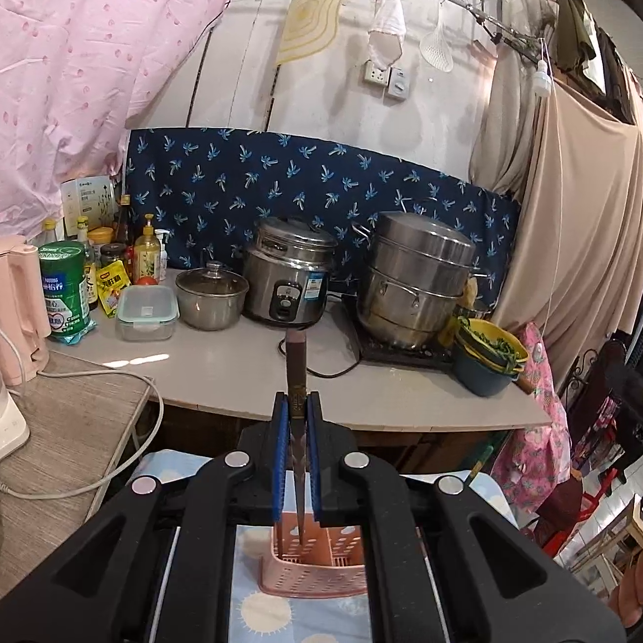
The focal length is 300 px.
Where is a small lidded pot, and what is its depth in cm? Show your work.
Location: (211, 296)
Endpoints: (178, 303), (247, 290)
Size in the image = √((247 − 178)² + (303 − 290)²) = 70 px
Actual size ≈ 17.3 cm
Depth = focal length × actual size ÷ size in the image = 300 × 17.3 ÷ 70 = 74.1 cm
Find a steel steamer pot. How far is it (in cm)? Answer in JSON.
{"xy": [420, 277], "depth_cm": 66.0}
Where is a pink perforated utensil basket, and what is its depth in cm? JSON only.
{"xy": [321, 569], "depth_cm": 20.8}
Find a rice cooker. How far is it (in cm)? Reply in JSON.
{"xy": [289, 277], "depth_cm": 74.0}
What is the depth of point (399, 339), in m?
0.745
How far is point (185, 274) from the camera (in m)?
0.730
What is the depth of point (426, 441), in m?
0.801
